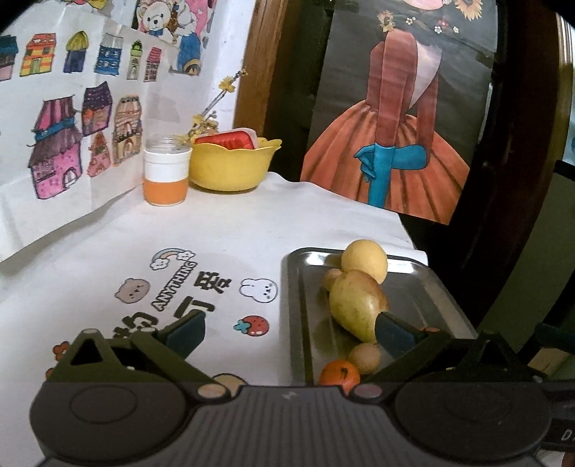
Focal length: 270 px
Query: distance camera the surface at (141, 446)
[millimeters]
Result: The distance from the camera to the surface at (141, 446) is 33 mm.
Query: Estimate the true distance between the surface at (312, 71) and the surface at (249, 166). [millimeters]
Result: Between the surface at (312, 71) and the surface at (249, 166), the distance is 480 mm.
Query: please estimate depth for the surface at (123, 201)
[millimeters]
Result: The camera is separated from the surface at (123, 201) by 362 mm.
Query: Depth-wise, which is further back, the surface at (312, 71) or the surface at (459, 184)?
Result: Comparing the surface at (312, 71) with the surface at (459, 184), the object at greater depth is the surface at (459, 184).
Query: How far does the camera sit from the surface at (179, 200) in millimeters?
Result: From where the picture was taken, the surface at (179, 200) is about 420 mm away.
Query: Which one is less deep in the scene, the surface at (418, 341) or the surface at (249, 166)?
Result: Comparing the surface at (418, 341) and the surface at (249, 166), the smaller distance from the camera belongs to the surface at (418, 341).
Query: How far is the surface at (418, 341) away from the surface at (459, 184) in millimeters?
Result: Measured point to point, the surface at (418, 341) and the surface at (459, 184) are 958 mm apart.
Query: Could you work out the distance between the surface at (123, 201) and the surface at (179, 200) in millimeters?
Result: Going straight from the surface at (123, 201) to the surface at (179, 200) covers 99 mm.
